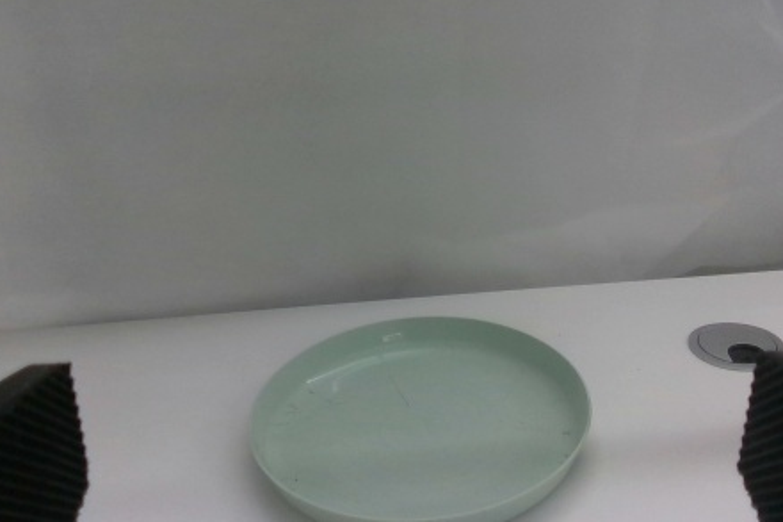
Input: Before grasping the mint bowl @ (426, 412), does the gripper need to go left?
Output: no
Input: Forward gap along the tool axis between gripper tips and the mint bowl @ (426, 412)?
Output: 11.5 inches or so.
